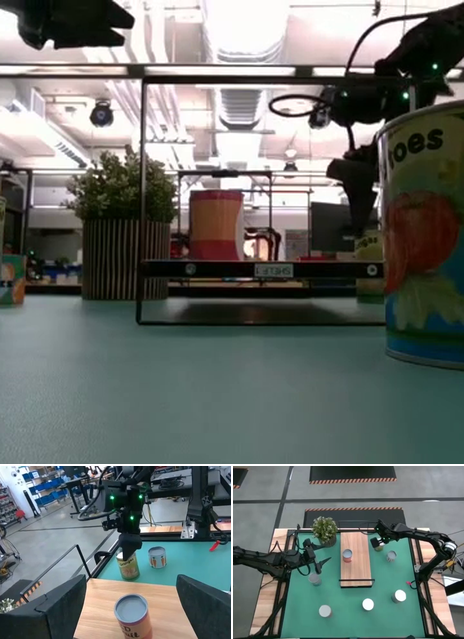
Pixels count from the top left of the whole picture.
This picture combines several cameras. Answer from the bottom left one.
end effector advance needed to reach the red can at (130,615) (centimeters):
13.7
